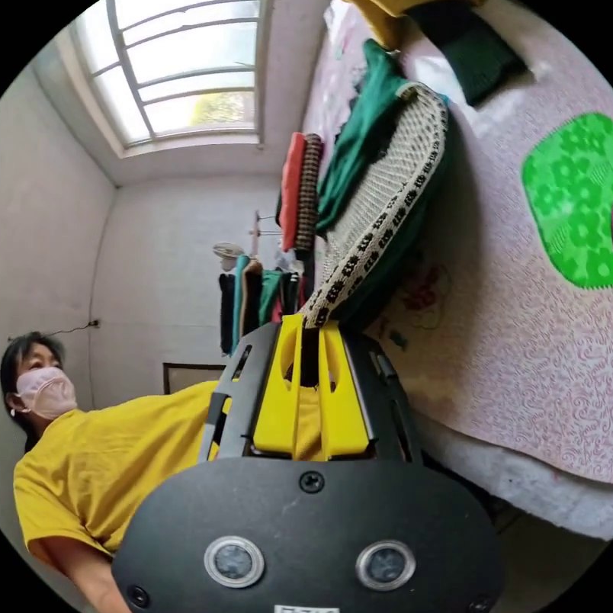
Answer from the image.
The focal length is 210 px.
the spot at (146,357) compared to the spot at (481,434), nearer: The spot at (481,434).
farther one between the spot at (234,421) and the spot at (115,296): The spot at (115,296).
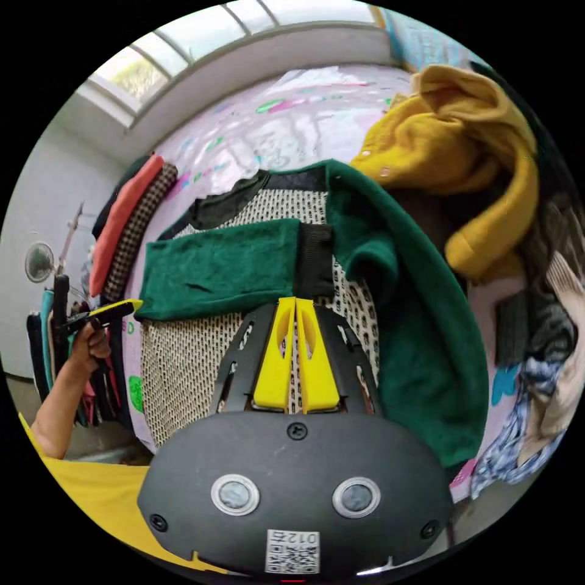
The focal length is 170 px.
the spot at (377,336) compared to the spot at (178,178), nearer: The spot at (377,336).
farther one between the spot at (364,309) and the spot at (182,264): The spot at (182,264).
